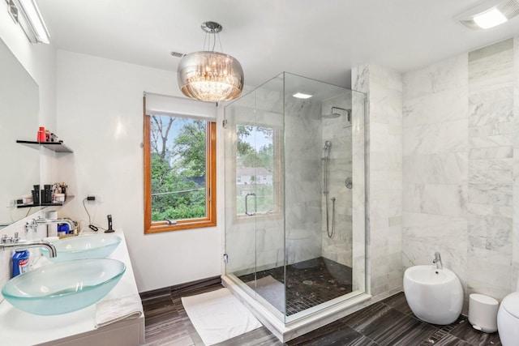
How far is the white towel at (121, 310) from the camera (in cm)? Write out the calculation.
Endpoints: (95, 316), (141, 303)
Real size ≈ 19.4 cm
Size in the image = √((141 − 95)² + (316 − 303)²) = 48 px
Focal length ≈ 250 px
Distance from the camera = focal length × real size ÷ size in the image = 250 × 19.4 ÷ 48 = 101.0 cm
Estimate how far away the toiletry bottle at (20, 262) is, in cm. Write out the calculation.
Endpoints: (19, 250), (18, 275)
Real size ≈ 13.1 cm
Size in the image = √((19 − 18)² + (275 − 250)²) = 25 px
Distance from the camera = focal length × real size ÷ size in the image = 250 × 13.1 ÷ 25 = 131.0 cm
